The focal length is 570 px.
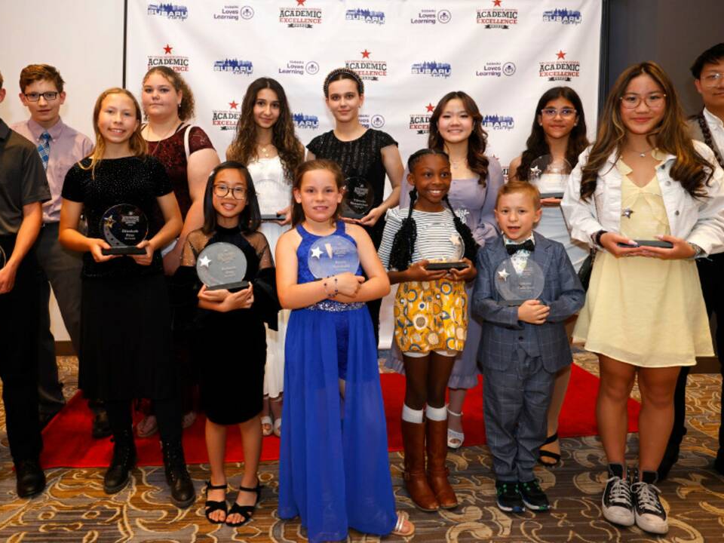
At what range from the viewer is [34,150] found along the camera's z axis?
9.16ft

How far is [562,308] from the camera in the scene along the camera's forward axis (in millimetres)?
2555

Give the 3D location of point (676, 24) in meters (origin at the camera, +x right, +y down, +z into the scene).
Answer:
(2.50, -1.97, 4.54)

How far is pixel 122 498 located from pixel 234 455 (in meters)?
0.65

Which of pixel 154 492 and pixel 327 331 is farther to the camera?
pixel 154 492

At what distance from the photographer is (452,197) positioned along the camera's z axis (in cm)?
298

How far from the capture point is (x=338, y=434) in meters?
2.30

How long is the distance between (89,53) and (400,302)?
12.9 feet

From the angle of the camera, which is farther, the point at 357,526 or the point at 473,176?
the point at 473,176

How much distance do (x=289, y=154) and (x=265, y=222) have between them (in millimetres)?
423

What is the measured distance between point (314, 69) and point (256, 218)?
287cm

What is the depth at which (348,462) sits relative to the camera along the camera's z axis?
7.80 feet

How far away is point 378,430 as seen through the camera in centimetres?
235

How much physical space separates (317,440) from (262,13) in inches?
154

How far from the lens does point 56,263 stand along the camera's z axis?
340 cm

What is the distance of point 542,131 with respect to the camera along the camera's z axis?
11.0 feet

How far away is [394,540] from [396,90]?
3818mm

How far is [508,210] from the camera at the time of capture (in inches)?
103

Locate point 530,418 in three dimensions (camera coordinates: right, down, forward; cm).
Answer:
(78, 68, 264)

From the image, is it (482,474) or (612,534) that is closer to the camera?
(612,534)

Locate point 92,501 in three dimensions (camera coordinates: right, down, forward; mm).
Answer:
(-1302, 1113, 2719)
